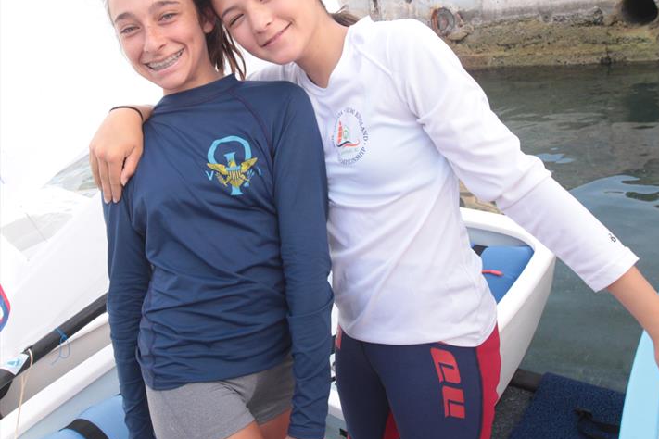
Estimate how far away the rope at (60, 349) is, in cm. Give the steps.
Edges: (60, 330), (53, 364)
Actual size ≈ 10.2 cm
Apparent size = √((60 − 53)² + (364 − 330)²) = 35 px
Focal length ≈ 600 px
Depth = focal length × actual size ÷ apparent size = 600 × 10.2 ÷ 35 = 174.9 cm
